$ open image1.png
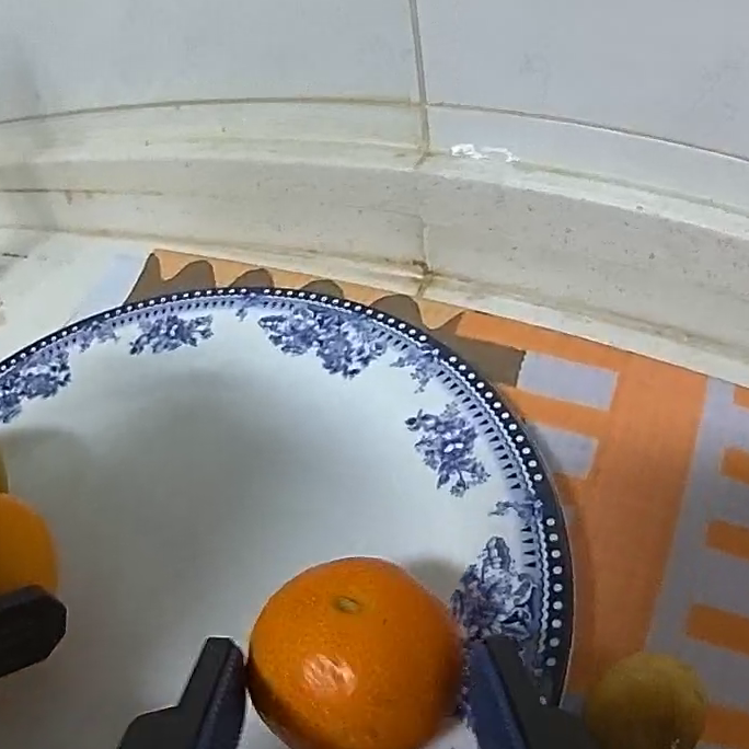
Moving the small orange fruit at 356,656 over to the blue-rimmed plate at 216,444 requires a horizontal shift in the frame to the left.
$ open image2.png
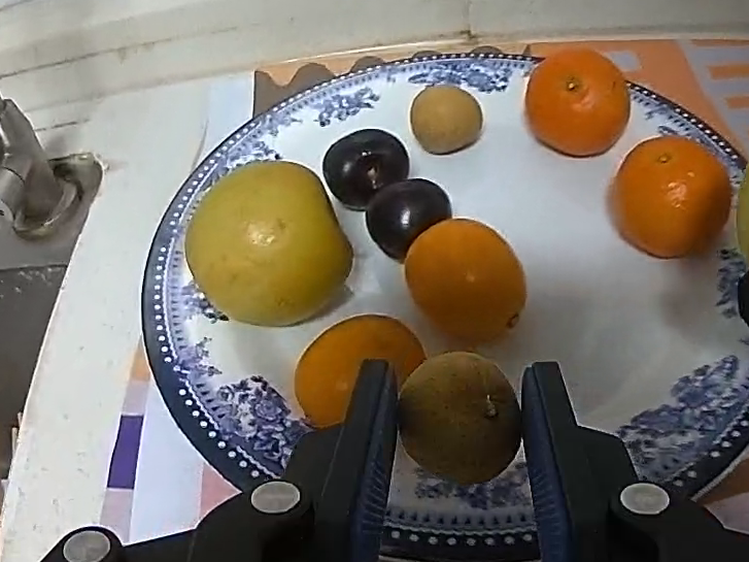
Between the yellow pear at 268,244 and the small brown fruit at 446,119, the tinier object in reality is the small brown fruit.
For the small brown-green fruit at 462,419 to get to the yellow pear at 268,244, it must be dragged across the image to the left.
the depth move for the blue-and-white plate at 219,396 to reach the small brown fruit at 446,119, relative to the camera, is farther
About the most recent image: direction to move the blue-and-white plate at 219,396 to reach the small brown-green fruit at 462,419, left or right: right
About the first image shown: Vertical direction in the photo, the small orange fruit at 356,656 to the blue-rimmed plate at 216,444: up.
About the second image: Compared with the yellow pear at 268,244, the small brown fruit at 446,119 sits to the right in the photo.
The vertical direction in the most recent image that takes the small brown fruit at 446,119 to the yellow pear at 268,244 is down.
